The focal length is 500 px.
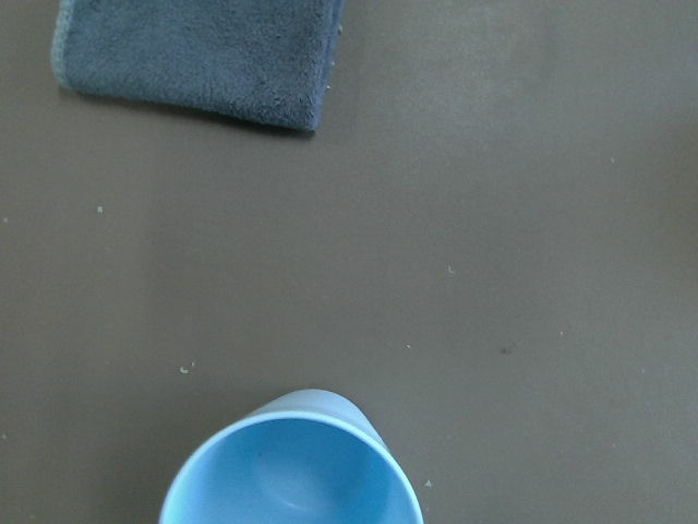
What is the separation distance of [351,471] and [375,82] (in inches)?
7.06

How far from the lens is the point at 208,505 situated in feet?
0.588

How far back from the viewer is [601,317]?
23.2cm

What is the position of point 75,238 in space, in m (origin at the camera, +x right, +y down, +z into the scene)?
(-0.128, -0.010, 0.234)

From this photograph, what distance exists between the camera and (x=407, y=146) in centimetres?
23.7

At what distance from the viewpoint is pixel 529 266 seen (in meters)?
0.234

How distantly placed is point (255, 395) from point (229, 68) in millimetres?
149

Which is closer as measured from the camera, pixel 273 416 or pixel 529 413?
pixel 273 416

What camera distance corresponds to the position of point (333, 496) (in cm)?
22.6

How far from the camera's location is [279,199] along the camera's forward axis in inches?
9.27

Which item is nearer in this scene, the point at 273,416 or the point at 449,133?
the point at 273,416

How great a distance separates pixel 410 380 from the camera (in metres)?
0.231

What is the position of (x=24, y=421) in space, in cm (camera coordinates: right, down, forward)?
(-14.9, 7.4, 22.9)

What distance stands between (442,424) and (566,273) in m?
0.090

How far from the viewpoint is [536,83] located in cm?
23.9

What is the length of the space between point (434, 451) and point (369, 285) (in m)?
0.081

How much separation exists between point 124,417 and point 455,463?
0.151 metres

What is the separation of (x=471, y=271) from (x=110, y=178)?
174 millimetres

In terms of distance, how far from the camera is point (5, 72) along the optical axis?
0.784 ft

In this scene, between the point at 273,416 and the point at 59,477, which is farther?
the point at 59,477

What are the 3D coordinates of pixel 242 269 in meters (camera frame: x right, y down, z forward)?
(-0.050, 0.004, 0.234)
